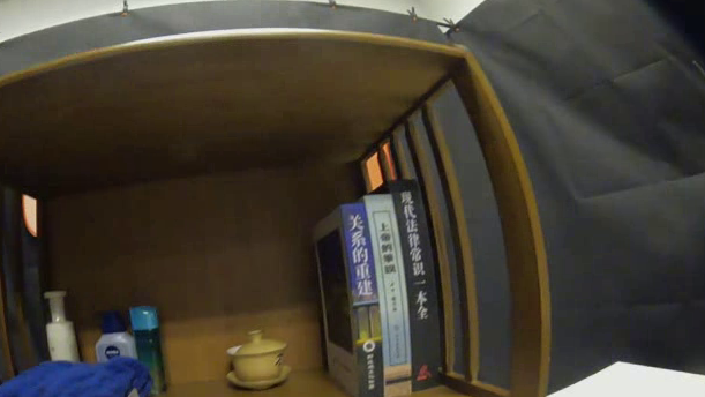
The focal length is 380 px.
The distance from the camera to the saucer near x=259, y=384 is 438 mm.
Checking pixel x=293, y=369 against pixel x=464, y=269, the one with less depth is pixel x=464, y=269.
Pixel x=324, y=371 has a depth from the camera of 534 mm.
